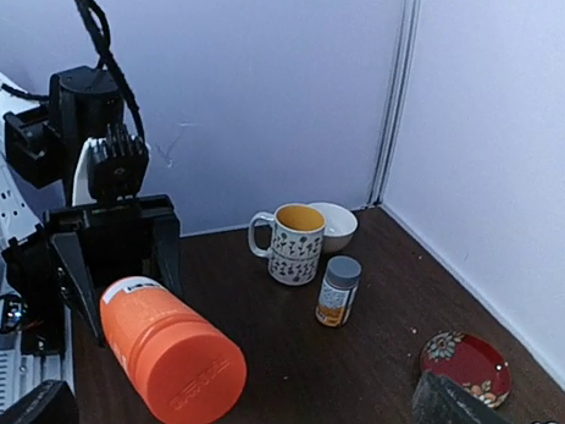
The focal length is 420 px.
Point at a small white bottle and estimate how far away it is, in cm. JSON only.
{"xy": [343, 271], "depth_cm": 58.1}
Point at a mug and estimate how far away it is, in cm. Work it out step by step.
Pixel: (288, 269)
Endpoints: (279, 282), (289, 204)
Size in pixels = √((289 - 279)² + (282 - 204)²) = 79 px
True size ≈ 13.5 cm
Depth = focal length · true size / size in pixels = 420 · 13.5 / 79 = 71.8 cm
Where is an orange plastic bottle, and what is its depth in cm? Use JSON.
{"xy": [182, 365], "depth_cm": 17.3}
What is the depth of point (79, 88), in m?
0.304
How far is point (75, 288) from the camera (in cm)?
25.2
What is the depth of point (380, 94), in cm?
89.3
